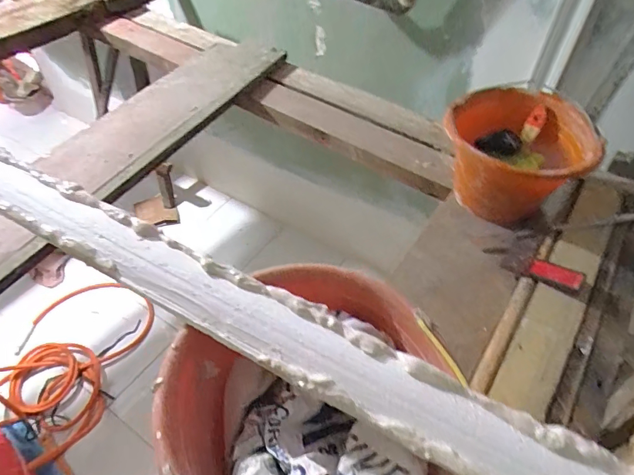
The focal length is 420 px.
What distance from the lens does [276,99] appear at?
1.103 metres

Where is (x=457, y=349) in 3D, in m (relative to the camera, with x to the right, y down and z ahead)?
(0.211, 0.168, 0.627)

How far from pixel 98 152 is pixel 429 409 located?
2.779 ft

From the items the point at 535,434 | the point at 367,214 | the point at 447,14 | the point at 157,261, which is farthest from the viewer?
the point at 367,214

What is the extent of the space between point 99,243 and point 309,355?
0.261m

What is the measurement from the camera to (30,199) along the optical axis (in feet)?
1.637

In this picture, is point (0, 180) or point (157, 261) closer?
point (157, 261)

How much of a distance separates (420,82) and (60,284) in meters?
1.962

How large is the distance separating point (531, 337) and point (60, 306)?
2.088 metres

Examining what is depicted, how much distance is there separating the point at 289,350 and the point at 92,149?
0.746 metres

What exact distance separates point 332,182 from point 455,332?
124.8cm

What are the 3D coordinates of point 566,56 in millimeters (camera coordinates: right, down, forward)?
(614, -445, 1026)

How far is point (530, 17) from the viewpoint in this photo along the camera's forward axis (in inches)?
42.79

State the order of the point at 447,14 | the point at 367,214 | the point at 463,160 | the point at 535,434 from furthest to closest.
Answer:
the point at 367,214 > the point at 447,14 > the point at 463,160 > the point at 535,434

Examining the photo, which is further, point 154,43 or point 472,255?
point 154,43

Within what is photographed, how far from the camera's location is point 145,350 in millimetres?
1822

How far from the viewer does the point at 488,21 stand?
117.3 cm

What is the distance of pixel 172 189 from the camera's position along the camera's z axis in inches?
100.43

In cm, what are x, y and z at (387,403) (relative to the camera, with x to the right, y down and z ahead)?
(6.0, 14.1, 35.3)

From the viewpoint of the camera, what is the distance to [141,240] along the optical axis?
1.501 feet

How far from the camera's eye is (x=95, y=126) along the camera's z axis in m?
0.956

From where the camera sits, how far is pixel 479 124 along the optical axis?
32.21 inches
